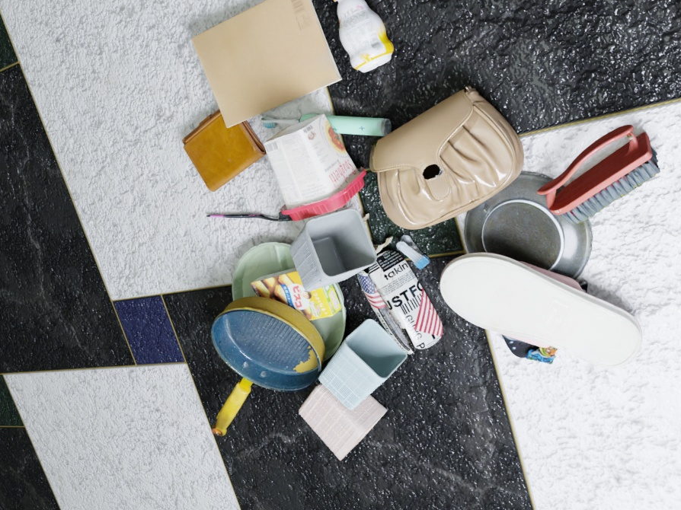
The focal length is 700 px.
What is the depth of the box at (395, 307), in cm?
109.1
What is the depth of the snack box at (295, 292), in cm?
114.8
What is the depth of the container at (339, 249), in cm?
104.5
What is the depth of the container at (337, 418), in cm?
118.6
